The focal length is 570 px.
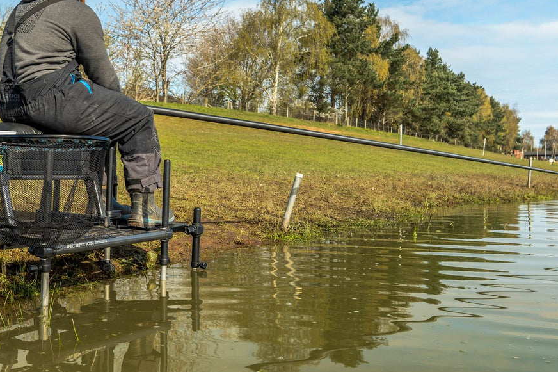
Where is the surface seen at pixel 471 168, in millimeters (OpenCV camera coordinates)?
(10353, -961, 30773)

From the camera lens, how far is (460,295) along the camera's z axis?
4.70 meters

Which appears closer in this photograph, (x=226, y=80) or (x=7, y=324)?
(x=7, y=324)

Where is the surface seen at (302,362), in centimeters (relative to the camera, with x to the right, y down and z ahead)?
(12, 93, 306)

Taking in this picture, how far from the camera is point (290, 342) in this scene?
11.0ft

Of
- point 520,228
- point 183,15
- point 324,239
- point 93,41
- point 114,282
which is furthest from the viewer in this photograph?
point 183,15

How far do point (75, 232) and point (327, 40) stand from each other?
45.6 m

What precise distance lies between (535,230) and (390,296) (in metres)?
6.08

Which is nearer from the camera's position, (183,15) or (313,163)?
(313,163)

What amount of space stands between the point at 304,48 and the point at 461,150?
52.3 ft

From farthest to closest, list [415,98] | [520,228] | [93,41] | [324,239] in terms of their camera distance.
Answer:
[415,98] → [520,228] → [324,239] → [93,41]

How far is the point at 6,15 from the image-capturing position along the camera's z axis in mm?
50494

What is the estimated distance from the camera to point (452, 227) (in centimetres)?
966

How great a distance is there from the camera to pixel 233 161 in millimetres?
17462

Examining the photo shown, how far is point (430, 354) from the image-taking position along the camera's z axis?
3218mm

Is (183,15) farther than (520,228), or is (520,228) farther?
(183,15)

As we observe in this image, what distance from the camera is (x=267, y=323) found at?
12.2 feet

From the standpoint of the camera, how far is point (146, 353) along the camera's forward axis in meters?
3.13

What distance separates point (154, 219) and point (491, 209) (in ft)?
37.4

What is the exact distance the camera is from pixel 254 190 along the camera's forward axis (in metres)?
10.9

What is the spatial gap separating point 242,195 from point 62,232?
6.62m

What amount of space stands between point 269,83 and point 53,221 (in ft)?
152

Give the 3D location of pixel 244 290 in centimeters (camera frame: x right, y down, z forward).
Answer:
(-28, 83, 458)
